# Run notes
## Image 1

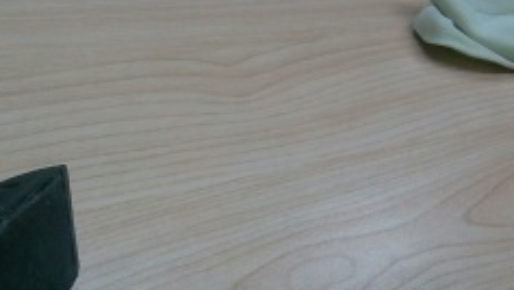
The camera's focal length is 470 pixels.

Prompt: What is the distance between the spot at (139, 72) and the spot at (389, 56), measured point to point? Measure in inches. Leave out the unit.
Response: 5.2

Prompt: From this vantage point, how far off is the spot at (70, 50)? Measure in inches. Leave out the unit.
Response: 8.7

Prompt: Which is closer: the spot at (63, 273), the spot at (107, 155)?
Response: spot at (63, 273)

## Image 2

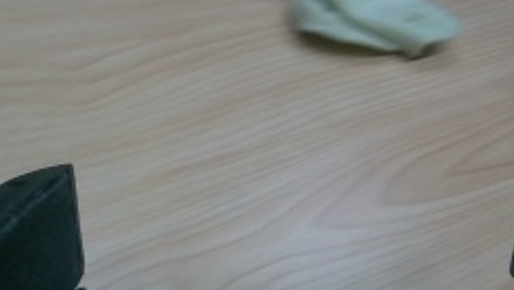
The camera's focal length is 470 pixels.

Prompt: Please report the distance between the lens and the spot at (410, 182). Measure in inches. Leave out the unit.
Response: 7.3

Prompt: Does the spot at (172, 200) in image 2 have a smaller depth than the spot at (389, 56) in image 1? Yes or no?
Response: Yes

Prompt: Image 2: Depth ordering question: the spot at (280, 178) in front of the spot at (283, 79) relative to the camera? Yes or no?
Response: Yes

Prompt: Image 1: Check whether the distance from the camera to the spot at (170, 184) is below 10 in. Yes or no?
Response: Yes

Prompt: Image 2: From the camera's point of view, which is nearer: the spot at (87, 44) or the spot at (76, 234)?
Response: spot at (76, 234)

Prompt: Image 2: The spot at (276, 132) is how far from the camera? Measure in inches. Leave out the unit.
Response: 7.7

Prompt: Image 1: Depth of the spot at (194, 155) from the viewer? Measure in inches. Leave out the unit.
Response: 7.1

